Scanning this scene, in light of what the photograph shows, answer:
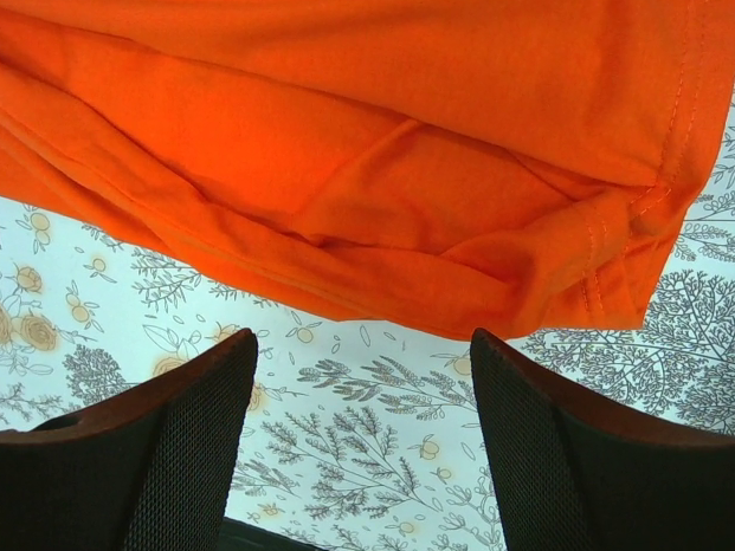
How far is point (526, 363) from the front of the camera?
0.365 ft

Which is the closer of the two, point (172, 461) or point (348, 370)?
point (172, 461)

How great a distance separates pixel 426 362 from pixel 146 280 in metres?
0.169

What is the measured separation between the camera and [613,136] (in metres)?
0.177

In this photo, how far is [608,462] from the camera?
0.208ft

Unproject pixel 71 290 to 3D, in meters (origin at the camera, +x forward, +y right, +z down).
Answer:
(0.287, -0.185, 0.009)

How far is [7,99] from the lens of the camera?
24.1 cm

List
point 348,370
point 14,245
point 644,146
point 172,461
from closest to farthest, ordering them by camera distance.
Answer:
point 172,461 < point 644,146 < point 348,370 < point 14,245

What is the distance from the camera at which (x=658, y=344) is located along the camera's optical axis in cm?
22.0

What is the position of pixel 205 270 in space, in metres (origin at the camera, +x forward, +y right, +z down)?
(0.235, -0.082, -0.003)

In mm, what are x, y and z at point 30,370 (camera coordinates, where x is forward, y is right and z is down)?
(323, -238, 67)

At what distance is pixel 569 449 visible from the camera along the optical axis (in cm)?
7.5

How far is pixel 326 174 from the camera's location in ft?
0.717

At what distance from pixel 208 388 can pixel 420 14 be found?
0.512ft

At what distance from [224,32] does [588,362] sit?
227mm

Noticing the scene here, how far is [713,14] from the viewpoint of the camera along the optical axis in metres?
0.162

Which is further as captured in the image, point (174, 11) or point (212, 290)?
point (212, 290)

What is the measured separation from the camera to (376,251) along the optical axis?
0.222m

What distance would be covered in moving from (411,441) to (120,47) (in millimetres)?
257

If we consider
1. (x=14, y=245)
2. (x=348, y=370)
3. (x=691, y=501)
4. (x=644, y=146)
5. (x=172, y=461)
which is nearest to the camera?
(x=691, y=501)

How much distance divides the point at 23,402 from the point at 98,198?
19.9 cm

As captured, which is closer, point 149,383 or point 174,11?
point 149,383

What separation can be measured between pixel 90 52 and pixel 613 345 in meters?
0.291
